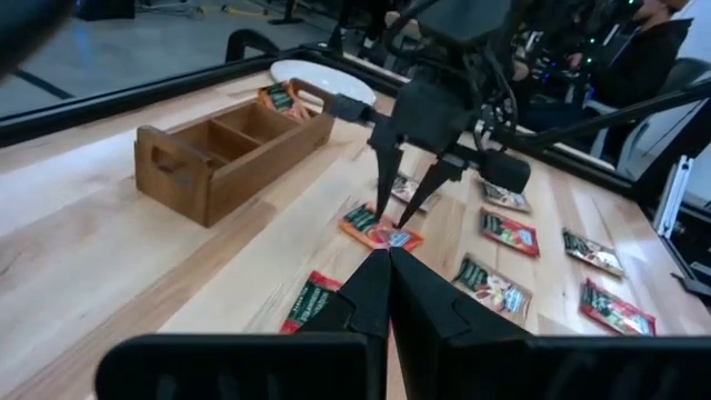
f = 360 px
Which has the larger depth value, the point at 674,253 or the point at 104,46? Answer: The point at 104,46
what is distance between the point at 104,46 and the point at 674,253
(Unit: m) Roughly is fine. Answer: 3.20m
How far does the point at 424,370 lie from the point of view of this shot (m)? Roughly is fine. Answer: 0.07m
